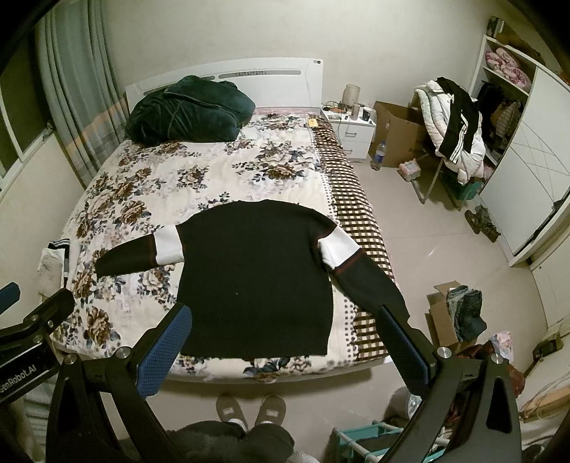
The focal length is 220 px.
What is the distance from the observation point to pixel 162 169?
1.046 meters

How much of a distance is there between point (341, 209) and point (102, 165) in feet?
5.296

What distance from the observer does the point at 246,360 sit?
0.579 metres

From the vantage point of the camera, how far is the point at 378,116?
5.412 ft

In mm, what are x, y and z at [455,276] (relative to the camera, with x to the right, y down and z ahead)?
(1245, 257, 1234)

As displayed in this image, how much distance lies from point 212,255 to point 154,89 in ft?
5.647

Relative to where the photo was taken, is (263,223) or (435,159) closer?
(263,223)

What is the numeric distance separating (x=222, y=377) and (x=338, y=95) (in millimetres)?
2165

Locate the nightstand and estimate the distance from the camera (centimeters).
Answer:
(351, 132), 162.1 centimeters

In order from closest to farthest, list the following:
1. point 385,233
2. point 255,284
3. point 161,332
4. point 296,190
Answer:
point 161,332
point 255,284
point 296,190
point 385,233

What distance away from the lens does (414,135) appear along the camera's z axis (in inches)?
60.78

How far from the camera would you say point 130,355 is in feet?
0.207

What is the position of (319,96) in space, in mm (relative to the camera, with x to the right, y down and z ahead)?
(308, -1242, 1582)

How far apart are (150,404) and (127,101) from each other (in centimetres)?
230.7

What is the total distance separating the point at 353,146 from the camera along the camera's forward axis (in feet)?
5.739

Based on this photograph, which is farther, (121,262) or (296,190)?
(296,190)

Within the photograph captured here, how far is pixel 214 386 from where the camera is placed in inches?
33.38

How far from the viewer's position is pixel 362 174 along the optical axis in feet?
5.944
